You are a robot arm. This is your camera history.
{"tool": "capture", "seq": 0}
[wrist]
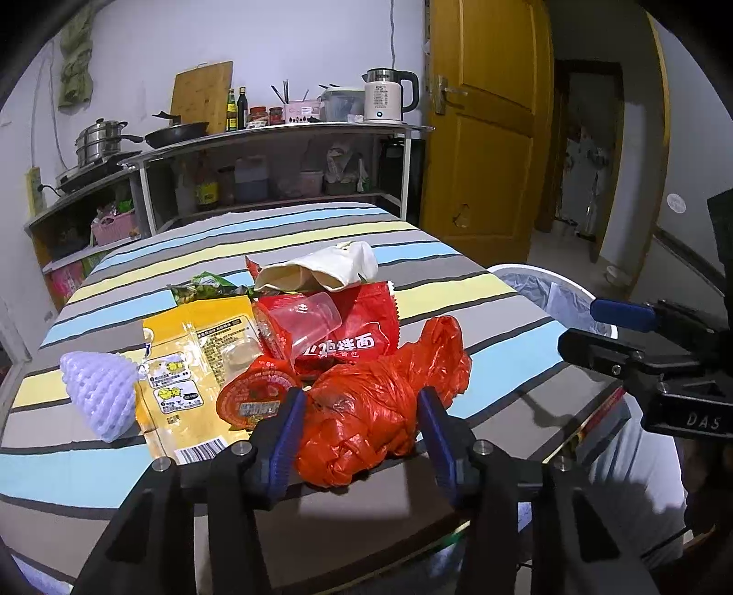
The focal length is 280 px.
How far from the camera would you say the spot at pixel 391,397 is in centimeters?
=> 11.5 centimetres
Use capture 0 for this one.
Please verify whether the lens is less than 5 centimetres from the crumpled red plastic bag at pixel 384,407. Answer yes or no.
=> no
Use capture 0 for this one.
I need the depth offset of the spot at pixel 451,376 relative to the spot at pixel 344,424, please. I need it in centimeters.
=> 3.0 centimetres
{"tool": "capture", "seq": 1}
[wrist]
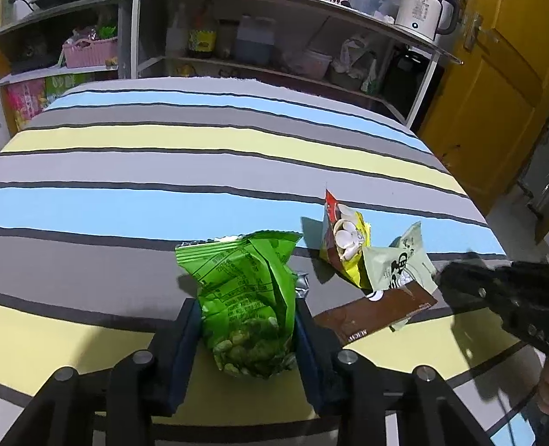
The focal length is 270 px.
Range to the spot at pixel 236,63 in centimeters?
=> 98.3 centimetres
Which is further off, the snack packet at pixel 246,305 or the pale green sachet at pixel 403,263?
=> the pale green sachet
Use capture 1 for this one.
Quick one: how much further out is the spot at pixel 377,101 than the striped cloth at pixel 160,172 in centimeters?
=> 93.8 centimetres
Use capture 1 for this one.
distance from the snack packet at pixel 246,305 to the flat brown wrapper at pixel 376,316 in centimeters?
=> 8.2 centimetres
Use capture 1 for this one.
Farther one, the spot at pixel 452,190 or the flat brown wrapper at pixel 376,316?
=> the spot at pixel 452,190
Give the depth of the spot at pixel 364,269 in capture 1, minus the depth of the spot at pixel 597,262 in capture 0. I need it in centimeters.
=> -174.7 centimetres
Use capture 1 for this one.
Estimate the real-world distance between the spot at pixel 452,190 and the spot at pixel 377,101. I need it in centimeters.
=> 100.9 centimetres
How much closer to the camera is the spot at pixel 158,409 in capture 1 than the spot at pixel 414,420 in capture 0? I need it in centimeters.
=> 5.8 centimetres
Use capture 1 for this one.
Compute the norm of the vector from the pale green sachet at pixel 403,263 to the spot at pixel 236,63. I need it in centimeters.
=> 109.1 centimetres
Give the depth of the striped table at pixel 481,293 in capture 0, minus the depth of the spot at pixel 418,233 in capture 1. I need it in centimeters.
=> 8.7 centimetres
